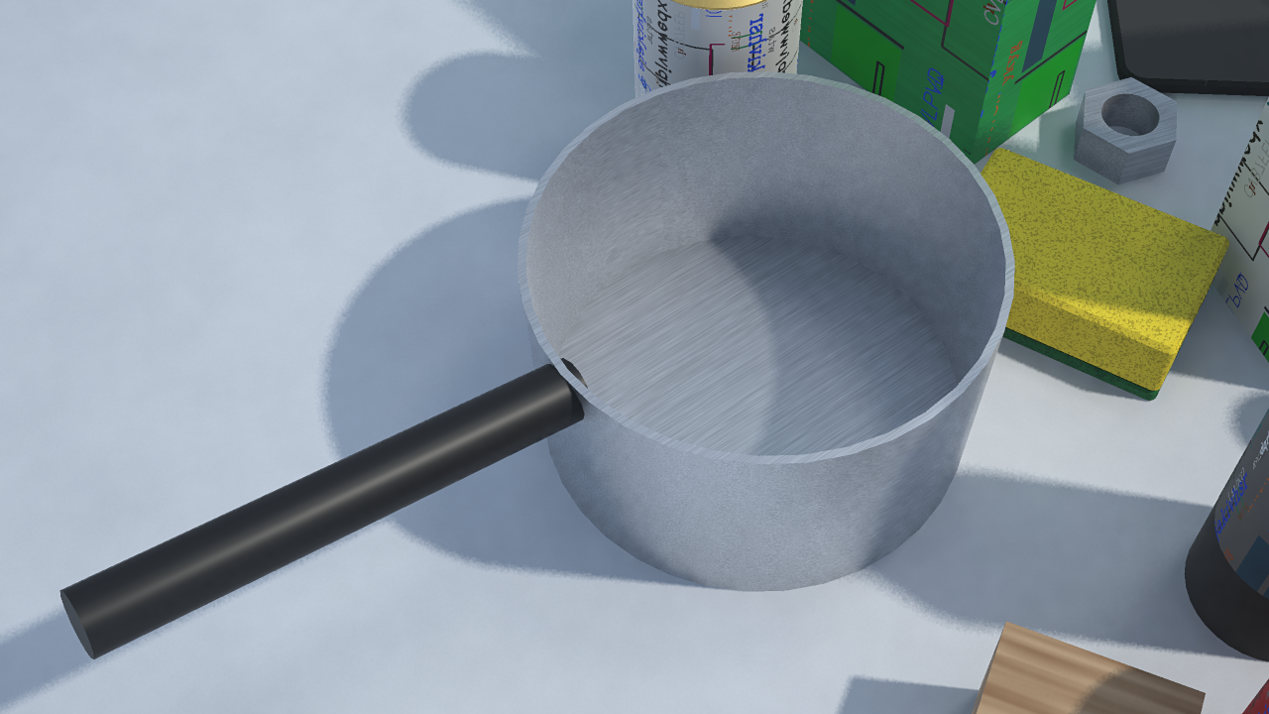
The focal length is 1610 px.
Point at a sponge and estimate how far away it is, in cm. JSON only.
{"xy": [1099, 274], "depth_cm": 61.9}
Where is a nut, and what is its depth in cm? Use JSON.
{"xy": [1129, 113], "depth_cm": 70.0}
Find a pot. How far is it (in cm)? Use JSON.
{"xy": [698, 329], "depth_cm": 64.6}
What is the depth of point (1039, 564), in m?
0.59
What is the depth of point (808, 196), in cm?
64.6
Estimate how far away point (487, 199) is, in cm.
69.2
